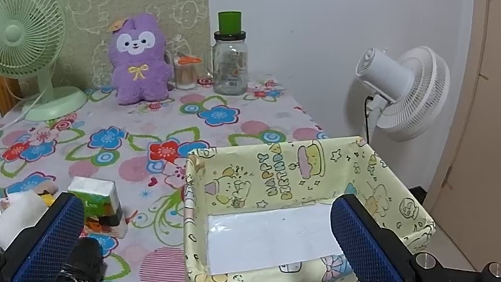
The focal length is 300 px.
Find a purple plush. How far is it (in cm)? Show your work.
Position in the image: (137, 44)
Edges: (110, 61), (164, 55)
Span in the image = sqrt((164 - 110)^2 + (61 - 55)^2) = 54 px
True span ≈ 12.9 cm
Distance = focal length * true span / span in the image = 300 * 12.9 / 54 = 71.7 cm
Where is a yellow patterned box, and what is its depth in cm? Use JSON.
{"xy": [226, 180], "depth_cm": 31.2}
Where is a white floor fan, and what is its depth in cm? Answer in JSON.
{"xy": [409, 86], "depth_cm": 68.5}
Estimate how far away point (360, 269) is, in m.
0.079
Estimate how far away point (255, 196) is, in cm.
32.1
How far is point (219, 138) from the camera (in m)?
0.520
